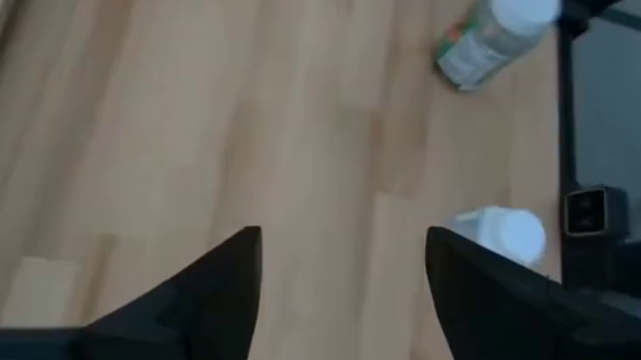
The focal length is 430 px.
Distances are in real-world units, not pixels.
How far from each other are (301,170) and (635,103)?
1.764m

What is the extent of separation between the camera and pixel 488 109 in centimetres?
45.0

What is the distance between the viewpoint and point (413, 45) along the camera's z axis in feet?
1.467

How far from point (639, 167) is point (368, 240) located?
5.318ft

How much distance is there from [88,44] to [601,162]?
1670 millimetres

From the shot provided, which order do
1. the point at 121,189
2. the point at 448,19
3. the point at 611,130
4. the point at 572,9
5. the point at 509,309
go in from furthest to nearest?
the point at 611,130
the point at 572,9
the point at 448,19
the point at 121,189
the point at 509,309

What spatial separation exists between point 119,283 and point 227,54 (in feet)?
0.720

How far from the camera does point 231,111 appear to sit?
0.384 m

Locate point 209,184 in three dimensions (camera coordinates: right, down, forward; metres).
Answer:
(-0.095, 0.004, 0.364)

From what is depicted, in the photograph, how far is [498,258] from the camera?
0.284 feet

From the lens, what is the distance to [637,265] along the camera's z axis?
1.023m

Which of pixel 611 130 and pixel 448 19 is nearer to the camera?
pixel 448 19

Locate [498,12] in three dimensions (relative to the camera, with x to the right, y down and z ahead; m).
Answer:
(0.144, -0.136, 0.349)

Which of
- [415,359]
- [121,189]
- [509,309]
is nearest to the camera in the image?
[509,309]

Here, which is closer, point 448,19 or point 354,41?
point 354,41

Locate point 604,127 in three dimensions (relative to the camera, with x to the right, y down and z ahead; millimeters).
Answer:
(1034, -191, 1574)

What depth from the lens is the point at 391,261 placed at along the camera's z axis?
38.6 cm

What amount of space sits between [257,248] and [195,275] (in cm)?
2.2

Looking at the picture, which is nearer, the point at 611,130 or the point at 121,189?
the point at 121,189

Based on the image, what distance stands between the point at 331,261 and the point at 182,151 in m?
0.160

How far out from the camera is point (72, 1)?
37.3cm

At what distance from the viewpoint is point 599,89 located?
5.300ft

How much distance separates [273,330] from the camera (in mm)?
349
